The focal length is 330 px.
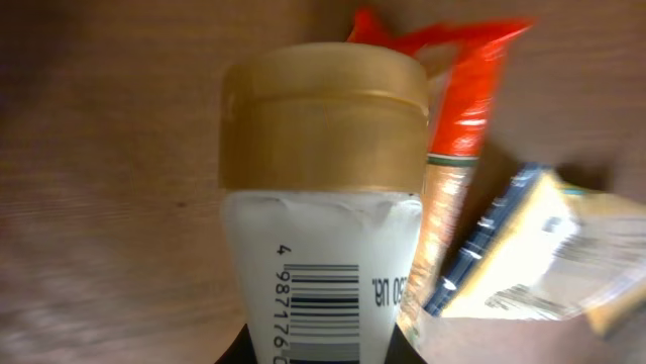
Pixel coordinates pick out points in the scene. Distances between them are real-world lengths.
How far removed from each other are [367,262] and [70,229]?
0.204 m

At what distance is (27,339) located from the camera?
20.8 centimetres

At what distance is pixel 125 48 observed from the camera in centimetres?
16.8

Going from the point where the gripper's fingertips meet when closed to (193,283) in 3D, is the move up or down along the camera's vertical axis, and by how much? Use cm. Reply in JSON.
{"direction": "down", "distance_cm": 3.5}

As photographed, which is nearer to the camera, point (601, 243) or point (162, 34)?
point (162, 34)

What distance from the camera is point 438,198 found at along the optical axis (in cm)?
18.3

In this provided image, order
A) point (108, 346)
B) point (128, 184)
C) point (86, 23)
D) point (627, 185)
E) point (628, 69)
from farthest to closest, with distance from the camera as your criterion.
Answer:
point (627, 185) → point (628, 69) → point (108, 346) → point (128, 184) → point (86, 23)

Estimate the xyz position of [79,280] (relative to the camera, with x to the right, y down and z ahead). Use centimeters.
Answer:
(-15.4, 6.1, 20.4)

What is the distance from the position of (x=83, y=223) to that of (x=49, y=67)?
88 millimetres

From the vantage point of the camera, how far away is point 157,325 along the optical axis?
0.227 meters

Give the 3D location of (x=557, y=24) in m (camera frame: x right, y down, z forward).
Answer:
(0.160, -0.109, 0.223)

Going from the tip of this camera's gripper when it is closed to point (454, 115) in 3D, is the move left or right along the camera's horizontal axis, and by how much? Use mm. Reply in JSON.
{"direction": "right", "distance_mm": 66}

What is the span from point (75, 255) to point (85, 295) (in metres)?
0.030

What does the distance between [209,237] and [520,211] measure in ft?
0.711

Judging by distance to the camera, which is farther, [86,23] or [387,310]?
[86,23]

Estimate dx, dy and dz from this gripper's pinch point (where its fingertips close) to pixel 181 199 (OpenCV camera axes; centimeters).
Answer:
(-8.7, -2.3, 10.7)

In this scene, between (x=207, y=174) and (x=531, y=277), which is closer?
(x=207, y=174)

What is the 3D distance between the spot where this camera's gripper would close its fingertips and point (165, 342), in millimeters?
196

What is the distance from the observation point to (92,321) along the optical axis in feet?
0.705

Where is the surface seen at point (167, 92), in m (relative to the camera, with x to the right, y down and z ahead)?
(-0.087, -0.050, 0.180)

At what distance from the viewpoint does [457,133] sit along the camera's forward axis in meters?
0.165

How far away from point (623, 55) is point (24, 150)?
0.399 metres

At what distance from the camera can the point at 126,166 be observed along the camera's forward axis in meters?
0.188

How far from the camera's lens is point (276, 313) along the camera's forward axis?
6.3cm

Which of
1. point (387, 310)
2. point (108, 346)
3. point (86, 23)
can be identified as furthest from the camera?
point (108, 346)

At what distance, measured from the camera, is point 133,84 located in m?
0.175

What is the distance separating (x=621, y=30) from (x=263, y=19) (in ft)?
0.843
